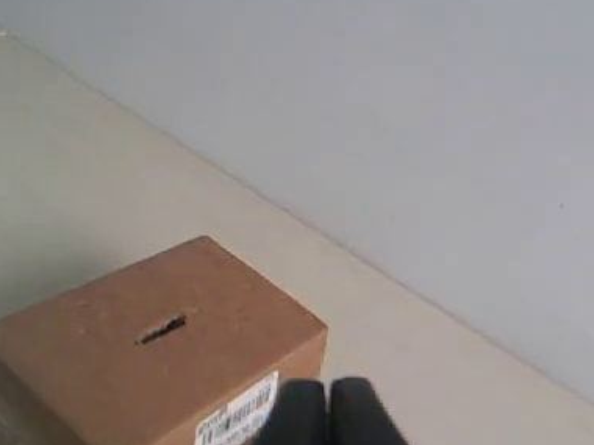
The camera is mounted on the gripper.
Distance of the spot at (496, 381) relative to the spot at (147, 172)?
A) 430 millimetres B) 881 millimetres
A)
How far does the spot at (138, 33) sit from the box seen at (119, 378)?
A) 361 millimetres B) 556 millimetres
B)
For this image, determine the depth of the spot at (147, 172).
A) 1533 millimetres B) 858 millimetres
B)
